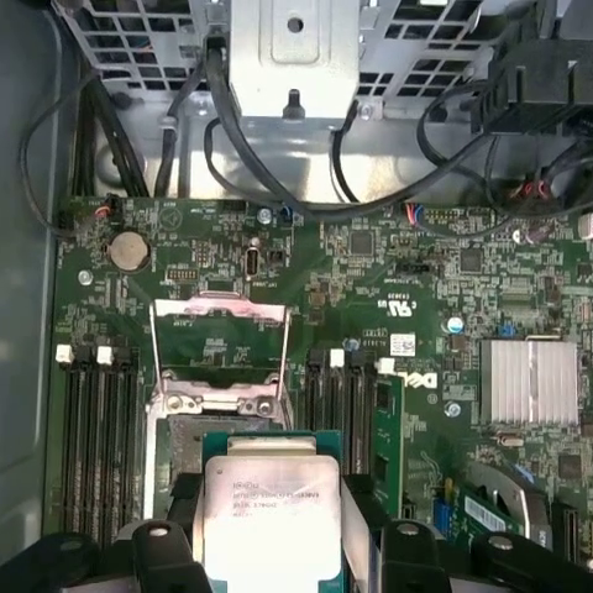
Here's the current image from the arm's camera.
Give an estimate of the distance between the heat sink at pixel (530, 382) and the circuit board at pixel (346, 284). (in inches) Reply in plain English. The 3D distance between the heat sink at pixel (530, 382) and the circuit board at pixel (346, 284) comes to 4.1 in.
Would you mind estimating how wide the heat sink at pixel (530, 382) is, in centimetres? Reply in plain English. The estimated width of the heat sink at pixel (530, 382) is 4.8 cm.
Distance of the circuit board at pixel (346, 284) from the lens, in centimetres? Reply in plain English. From the lens, the circuit board at pixel (346, 284) is about 25.9 cm away.
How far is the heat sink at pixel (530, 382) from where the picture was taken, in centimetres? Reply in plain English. Measured from the camera, the heat sink at pixel (530, 382) is 24.5 cm away.
